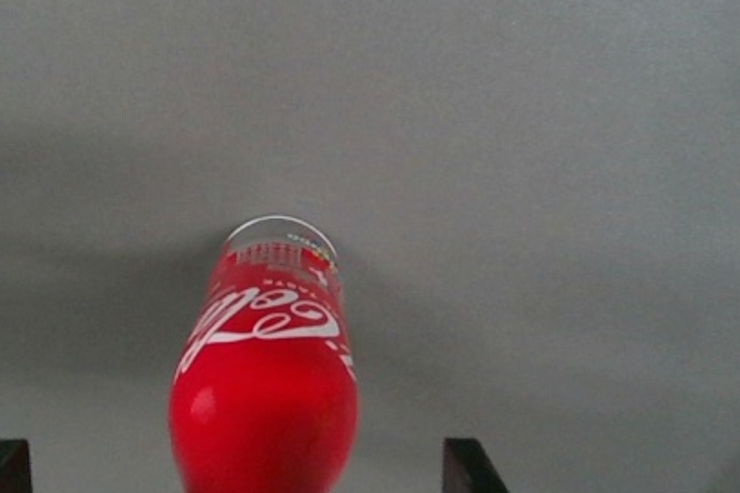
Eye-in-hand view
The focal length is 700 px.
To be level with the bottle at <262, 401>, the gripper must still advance 8 mm.
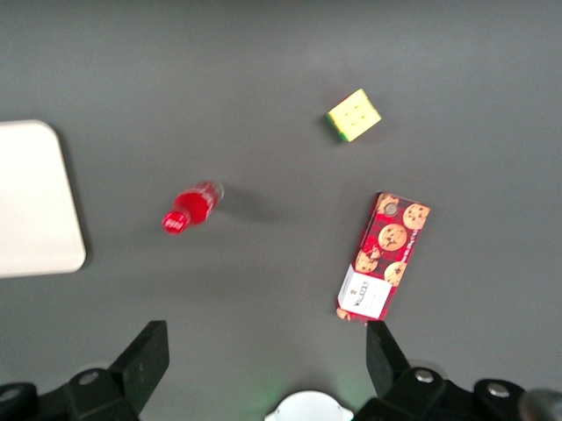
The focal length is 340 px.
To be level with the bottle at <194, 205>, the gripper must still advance 316 mm.
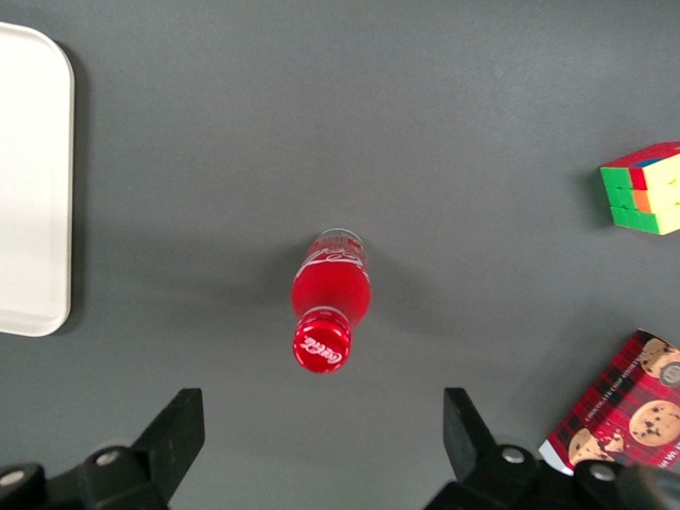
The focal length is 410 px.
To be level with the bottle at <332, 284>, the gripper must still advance 91 mm.
